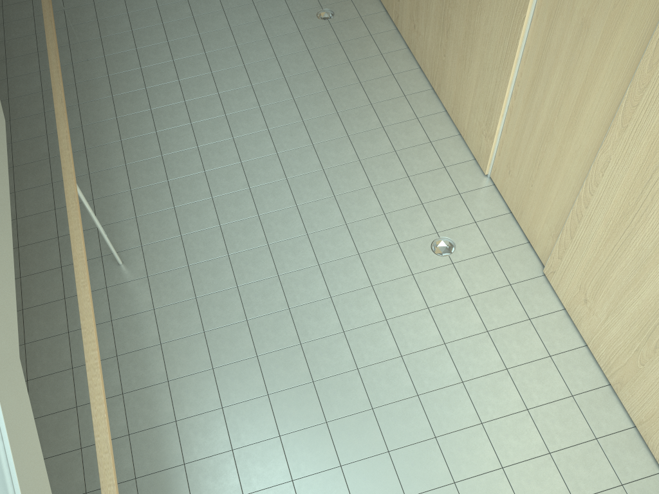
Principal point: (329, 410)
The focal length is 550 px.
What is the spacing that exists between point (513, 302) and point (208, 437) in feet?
7.77

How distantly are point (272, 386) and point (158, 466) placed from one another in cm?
92

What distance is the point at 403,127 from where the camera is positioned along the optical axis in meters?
4.82

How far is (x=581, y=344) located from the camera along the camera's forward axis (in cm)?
380

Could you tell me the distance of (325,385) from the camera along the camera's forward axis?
12.3 ft

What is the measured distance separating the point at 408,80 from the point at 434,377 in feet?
10.3

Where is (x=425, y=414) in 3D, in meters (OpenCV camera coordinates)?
(0.64, 0.03, 3.63)

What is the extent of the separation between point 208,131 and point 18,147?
5.67 feet

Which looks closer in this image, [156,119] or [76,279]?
[76,279]

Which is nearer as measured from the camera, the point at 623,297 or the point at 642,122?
the point at 642,122

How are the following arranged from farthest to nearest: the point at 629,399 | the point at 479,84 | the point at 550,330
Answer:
the point at 479,84, the point at 550,330, the point at 629,399

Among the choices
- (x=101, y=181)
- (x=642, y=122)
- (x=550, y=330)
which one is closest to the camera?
(x=642, y=122)

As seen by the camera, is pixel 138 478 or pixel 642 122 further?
pixel 138 478

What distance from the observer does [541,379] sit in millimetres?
3701

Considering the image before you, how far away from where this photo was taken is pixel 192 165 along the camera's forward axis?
4.74m

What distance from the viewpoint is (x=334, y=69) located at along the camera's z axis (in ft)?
17.1

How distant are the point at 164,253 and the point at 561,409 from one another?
3181 mm

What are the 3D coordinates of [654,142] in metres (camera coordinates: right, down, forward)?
(1.61, -1.33, 2.71)

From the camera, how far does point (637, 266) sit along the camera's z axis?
10.1 feet

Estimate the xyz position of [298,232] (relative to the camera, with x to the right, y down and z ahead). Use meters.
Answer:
(-0.24, -1.42, 4.36)

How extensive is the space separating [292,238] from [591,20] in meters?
2.32

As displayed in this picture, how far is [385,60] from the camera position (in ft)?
17.1

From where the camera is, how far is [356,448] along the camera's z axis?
3553 millimetres
